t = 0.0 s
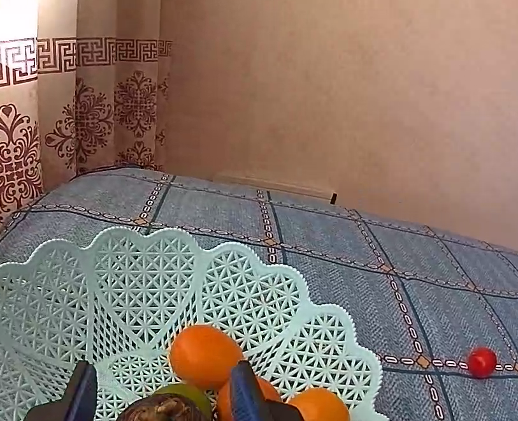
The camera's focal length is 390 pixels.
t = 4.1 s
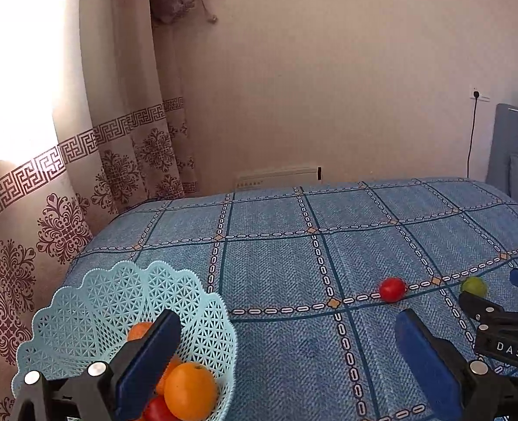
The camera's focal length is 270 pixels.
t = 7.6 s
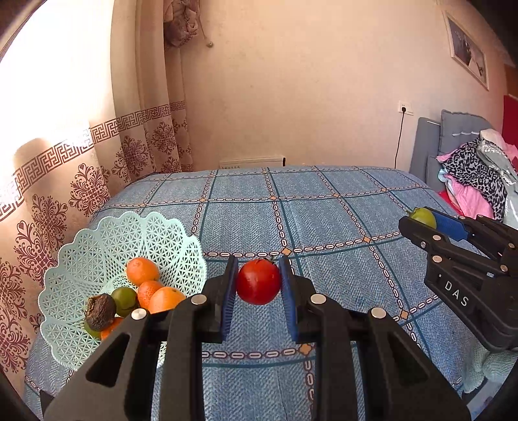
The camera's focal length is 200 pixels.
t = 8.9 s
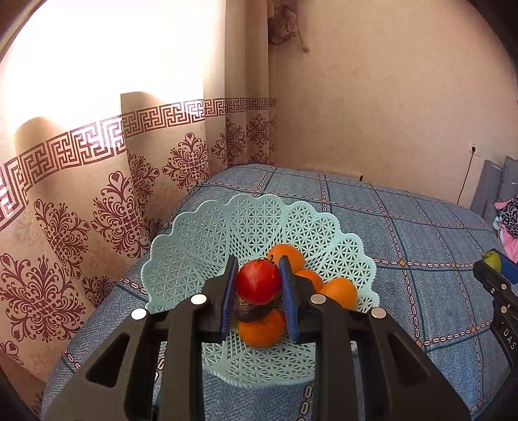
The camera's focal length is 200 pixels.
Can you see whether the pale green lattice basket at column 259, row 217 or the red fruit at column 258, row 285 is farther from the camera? the pale green lattice basket
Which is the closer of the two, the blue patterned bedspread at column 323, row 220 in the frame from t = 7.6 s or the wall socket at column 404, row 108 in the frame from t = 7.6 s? the blue patterned bedspread
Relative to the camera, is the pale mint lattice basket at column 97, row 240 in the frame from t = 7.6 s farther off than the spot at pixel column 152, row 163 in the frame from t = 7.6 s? no
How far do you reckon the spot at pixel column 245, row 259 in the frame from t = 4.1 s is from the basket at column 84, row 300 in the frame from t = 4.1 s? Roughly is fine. roughly 20 centimeters
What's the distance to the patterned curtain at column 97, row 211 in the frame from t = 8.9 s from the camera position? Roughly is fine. roughly 21 centimeters
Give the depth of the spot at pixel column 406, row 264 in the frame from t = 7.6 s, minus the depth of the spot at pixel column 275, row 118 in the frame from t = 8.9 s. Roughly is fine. -89 centimeters
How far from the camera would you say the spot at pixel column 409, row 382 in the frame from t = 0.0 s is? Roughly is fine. roughly 26 centimeters
